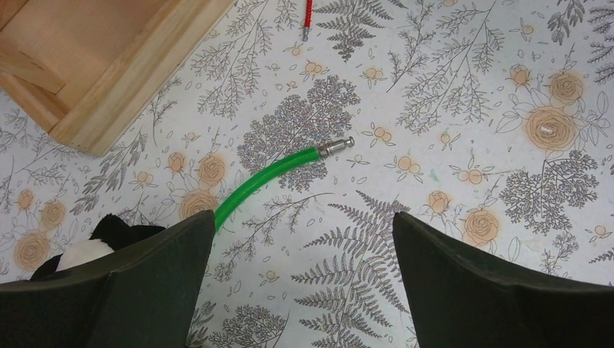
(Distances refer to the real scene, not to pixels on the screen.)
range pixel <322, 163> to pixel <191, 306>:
19.1 centimeters
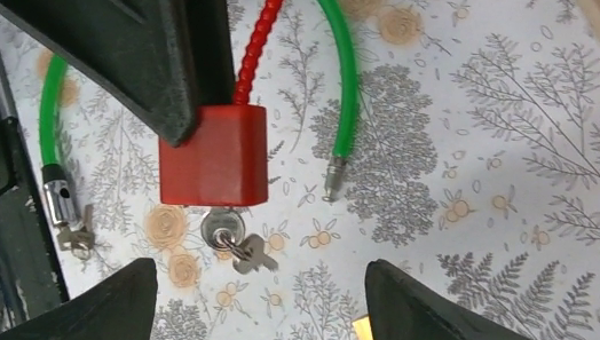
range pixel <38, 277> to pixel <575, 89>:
45.1 centimeters
